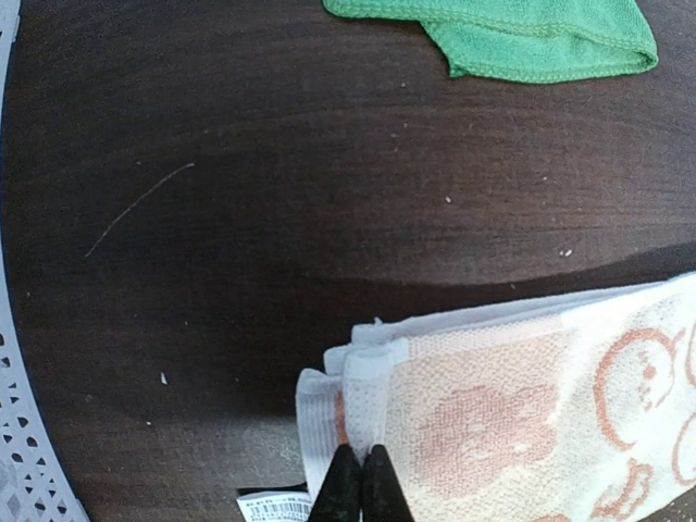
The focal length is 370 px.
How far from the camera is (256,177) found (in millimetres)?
115

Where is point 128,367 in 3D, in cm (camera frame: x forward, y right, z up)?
(11.5, -8.5, -3.5)

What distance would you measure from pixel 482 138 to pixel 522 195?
0.084 feet

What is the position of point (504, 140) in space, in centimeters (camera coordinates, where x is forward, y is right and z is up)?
(12.3, 5.4, 4.9)

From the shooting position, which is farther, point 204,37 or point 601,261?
point 601,261

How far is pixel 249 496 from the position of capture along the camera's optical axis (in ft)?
0.400

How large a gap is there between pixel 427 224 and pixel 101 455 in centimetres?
16.2

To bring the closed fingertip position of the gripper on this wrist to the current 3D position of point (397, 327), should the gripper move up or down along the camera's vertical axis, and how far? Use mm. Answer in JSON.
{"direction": "up", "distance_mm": 35}

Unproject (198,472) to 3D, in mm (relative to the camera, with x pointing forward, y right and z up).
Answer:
(120, -62, -79)

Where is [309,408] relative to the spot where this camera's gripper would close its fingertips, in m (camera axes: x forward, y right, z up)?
(0.016, -0.016, 0.010)

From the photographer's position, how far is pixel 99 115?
0.351 feet

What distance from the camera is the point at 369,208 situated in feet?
0.392

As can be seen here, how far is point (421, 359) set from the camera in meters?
0.106

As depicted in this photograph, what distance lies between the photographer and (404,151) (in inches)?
4.70

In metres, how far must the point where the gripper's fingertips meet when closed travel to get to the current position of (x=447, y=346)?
0.042

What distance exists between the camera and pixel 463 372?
107 mm

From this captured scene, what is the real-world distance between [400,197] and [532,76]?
76mm

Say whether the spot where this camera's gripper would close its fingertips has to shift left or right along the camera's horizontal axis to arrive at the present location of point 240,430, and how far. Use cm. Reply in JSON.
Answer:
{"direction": "left", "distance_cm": 4.4}

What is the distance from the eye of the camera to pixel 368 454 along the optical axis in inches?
3.43

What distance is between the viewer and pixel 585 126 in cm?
12.6

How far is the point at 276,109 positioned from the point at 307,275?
0.058 metres

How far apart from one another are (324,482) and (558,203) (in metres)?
0.125

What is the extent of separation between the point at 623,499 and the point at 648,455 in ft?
0.081
